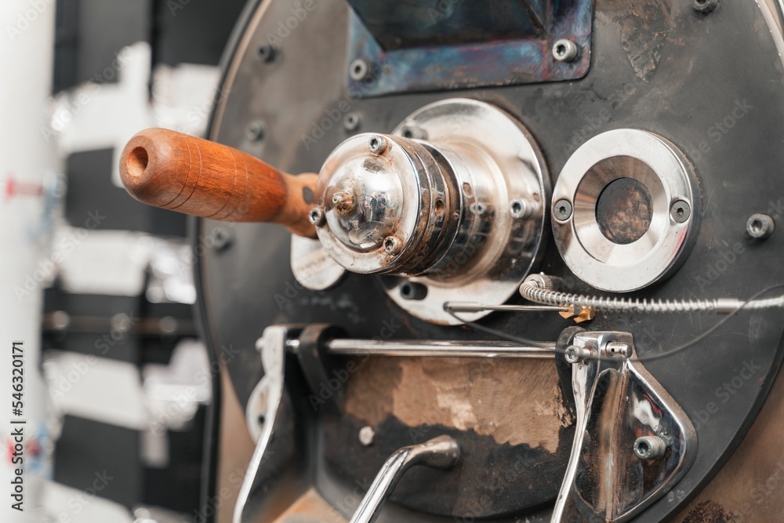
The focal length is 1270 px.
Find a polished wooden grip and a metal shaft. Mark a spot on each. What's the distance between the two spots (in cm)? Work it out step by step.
Polished wooden grip: pixel (214, 182), depth ≈ 57.9 cm
Metal shaft: pixel (434, 349), depth ≈ 61.8 cm
Difference in the image plane ≈ 12.8 cm
Depth difference = 61.8 - 57.9 = 3.9 cm
Total distance = sqrt(difference in the image plane^2 + depth difference^2) = sqrt(12.8^2 + 3.9^2) = 13.4 cm
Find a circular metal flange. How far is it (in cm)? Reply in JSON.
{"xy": [484, 208], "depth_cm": 60.7}
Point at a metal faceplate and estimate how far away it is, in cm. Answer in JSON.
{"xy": [658, 216], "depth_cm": 56.8}
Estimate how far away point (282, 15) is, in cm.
71.5
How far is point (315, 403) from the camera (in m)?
0.679
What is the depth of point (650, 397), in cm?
56.5
